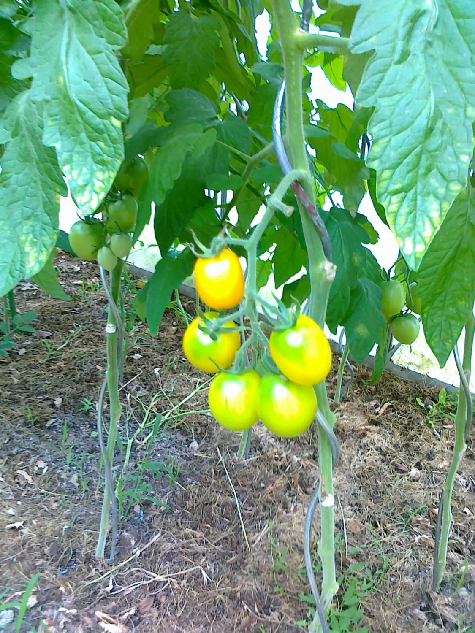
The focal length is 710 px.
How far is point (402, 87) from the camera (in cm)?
45.0
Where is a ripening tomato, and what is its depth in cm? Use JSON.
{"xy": [301, 352], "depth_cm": 51.8}
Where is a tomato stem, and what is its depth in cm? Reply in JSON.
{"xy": [113, 404], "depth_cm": 96.4}
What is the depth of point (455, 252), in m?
0.617
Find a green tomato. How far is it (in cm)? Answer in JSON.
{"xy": [285, 406], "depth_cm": 53.4}
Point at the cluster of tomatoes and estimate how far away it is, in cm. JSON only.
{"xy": [248, 385], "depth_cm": 56.3}
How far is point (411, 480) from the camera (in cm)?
128.5
